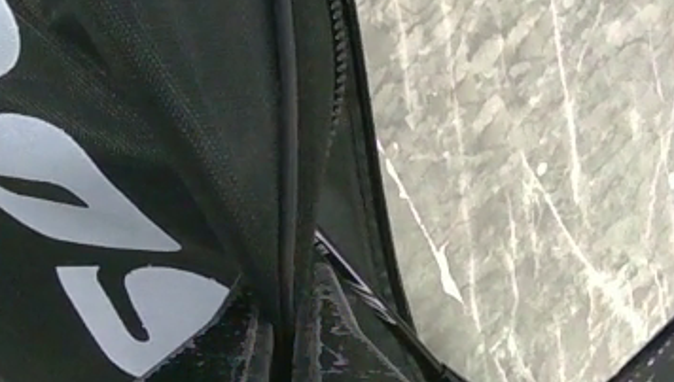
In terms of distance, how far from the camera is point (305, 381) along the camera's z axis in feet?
0.296

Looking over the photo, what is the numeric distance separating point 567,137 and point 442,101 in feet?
0.289

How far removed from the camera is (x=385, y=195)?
0.411 m

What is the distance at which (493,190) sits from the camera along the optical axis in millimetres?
447

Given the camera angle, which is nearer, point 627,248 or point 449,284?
point 449,284

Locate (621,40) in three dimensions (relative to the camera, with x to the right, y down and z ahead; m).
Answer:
(0.171, -0.091, 0.491)

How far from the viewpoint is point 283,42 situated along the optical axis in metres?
0.114

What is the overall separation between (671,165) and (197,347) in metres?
0.469

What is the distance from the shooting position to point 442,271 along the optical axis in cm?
43.2

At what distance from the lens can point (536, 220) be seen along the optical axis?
462 millimetres

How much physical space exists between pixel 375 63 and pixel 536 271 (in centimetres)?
15.2

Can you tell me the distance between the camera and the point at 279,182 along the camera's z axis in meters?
0.113

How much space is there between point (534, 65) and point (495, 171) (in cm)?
6.6

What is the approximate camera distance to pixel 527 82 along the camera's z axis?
45.7 cm

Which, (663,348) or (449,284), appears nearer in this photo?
(449,284)

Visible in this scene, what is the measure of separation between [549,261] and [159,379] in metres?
0.401

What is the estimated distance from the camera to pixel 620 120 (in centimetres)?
49.1

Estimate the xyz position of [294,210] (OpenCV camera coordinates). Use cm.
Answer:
(-0.6, 0.3, 11.4)

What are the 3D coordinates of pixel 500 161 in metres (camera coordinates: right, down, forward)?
(0.090, -0.016, 0.449)
